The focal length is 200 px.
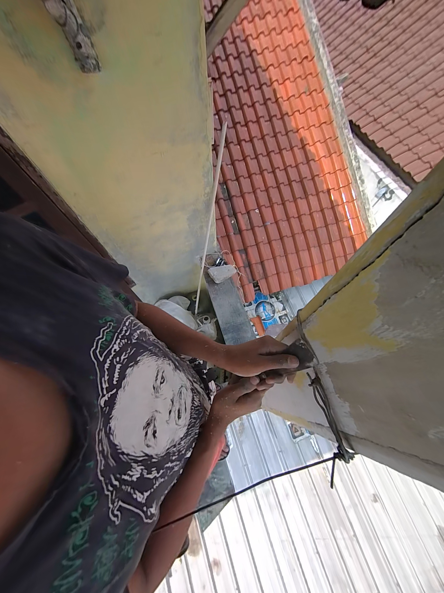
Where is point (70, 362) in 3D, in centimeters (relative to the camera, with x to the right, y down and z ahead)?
(-13.3, 5.8, 17.4)

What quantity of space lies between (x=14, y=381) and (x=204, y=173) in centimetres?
125.1

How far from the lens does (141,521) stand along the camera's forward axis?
0.193 metres

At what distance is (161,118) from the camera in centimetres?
94.7

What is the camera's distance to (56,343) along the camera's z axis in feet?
0.557

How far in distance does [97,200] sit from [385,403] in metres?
1.327

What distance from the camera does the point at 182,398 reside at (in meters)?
0.324

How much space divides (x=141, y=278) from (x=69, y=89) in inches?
49.08

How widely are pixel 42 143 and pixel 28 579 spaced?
1.201 metres

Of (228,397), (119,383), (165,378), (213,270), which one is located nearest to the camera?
(119,383)

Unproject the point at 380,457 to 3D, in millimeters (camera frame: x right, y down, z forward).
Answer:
(181, 183, 225)

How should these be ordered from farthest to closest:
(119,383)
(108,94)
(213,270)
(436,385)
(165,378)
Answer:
(213,270) → (108,94) → (165,378) → (119,383) → (436,385)

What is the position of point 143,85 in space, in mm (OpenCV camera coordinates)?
(-328, -879, 824)

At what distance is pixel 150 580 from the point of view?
0.999 feet

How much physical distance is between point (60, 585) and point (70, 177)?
4.069 feet

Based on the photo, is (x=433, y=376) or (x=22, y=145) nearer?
(x=433, y=376)

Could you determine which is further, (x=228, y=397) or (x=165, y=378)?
(x=228, y=397)

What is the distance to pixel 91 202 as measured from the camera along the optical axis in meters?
1.037

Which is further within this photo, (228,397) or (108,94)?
(108,94)

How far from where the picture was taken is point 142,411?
0.230 m

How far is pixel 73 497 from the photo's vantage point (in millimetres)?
151

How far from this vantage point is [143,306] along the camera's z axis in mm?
416

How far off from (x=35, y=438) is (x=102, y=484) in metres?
0.077
